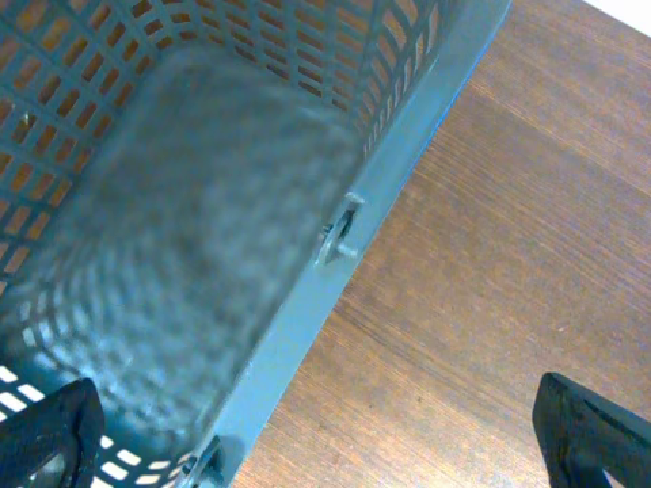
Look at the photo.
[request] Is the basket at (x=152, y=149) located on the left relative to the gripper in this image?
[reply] yes
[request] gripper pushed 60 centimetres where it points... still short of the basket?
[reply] no
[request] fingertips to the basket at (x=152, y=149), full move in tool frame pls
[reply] 16.5 centimetres to the left, 3.2 centimetres down and 35.1 centimetres forward
